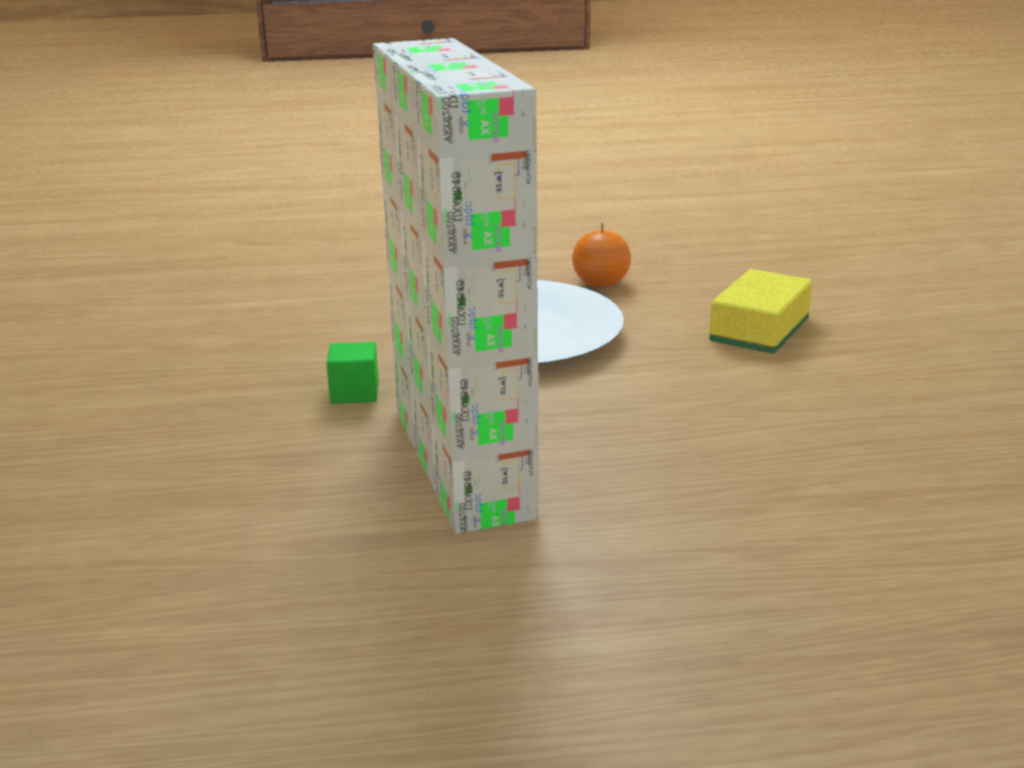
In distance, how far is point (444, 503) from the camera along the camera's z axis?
810mm

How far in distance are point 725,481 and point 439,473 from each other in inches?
8.28

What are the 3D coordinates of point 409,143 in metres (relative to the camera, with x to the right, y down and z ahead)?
(-0.067, -0.156, 0.749)

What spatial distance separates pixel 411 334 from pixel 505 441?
4.88 inches

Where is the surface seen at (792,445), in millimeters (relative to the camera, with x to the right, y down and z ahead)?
(217, 48, 892)

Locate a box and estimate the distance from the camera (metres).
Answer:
[463,273], 0.708 metres

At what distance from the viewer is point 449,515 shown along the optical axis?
0.798m

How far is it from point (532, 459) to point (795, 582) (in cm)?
18.8

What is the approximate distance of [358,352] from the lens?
3.173 feet

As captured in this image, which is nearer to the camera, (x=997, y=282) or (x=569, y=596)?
(x=569, y=596)

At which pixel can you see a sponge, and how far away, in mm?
(760, 310), 1036 mm

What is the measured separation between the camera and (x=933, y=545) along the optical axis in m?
0.767

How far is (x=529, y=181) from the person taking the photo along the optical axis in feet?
2.284

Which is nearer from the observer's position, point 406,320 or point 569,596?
point 569,596

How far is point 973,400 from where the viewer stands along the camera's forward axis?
95.7 cm

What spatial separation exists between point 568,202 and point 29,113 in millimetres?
1071

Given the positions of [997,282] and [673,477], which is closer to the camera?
[673,477]

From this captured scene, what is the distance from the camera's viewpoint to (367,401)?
96.9 centimetres

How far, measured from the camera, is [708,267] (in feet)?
4.109
